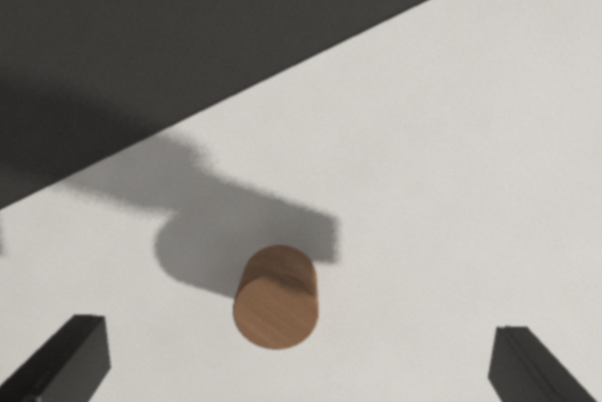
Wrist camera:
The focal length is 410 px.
[request] Please tell me how far I should go up or down in the gripper's frame to center on the cylinder located at (277, 298). Answer in mm. Number only. Positive means down.
[reply] -7
[request] The surface at (351, 286) on the left side of the tool? Reply YES or NO.
[reply] NO.
[request] Before grasping the surface at (213, 128), should you move the gripper right? Reply YES or NO.
[reply] NO.
